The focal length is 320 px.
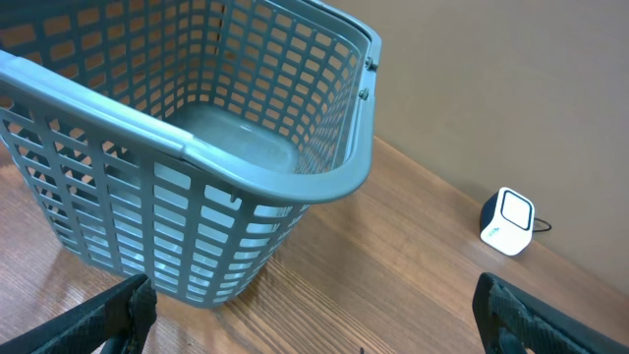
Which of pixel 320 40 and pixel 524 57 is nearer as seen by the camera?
pixel 320 40

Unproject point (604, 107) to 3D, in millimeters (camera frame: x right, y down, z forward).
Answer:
(572, -139, 623)

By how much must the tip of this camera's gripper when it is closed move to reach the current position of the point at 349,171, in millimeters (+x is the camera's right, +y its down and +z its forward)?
(23, -38, 108)

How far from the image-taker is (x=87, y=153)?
205mm

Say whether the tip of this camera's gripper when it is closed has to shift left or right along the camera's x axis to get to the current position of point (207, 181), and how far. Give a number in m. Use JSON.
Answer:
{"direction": "left", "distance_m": 0.062}

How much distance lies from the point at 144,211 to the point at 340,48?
39.8 cm

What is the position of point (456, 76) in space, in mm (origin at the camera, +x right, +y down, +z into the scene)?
(319, -230, 716)

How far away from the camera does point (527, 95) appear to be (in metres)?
0.67

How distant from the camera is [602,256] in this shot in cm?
75.1

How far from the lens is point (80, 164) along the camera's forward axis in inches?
8.44

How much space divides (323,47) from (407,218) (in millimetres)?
369

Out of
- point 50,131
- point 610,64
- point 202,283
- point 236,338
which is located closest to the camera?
point 50,131

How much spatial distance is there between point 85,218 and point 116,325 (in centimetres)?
24.7

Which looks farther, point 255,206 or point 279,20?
point 279,20

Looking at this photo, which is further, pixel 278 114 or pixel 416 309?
pixel 278 114

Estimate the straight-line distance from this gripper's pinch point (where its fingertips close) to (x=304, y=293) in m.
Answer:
0.38

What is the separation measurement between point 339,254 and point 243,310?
0.603ft

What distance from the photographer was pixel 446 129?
78.0 cm

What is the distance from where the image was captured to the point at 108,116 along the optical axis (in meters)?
0.15

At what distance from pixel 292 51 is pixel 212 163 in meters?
0.42

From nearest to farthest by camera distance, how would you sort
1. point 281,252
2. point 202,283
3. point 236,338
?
point 202,283 → point 236,338 → point 281,252

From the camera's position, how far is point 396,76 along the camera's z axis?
0.78 m

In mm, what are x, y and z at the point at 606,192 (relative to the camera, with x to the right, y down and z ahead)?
(636, 31, 688)

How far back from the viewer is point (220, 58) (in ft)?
1.83

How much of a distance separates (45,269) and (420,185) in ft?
2.27

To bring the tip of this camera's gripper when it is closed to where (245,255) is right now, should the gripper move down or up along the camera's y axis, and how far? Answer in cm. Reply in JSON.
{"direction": "down", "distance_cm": 2.9}

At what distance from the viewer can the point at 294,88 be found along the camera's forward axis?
22.31 inches
